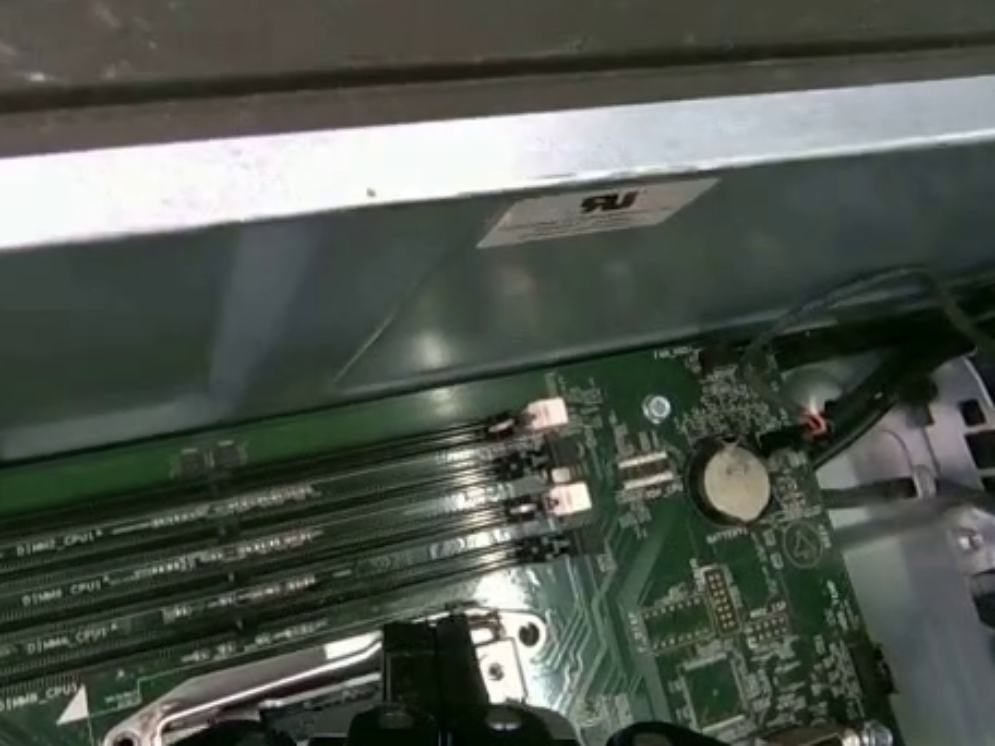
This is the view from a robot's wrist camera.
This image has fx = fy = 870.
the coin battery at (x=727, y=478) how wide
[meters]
0.022 meters
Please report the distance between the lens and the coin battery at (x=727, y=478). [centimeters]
22.7 centimeters
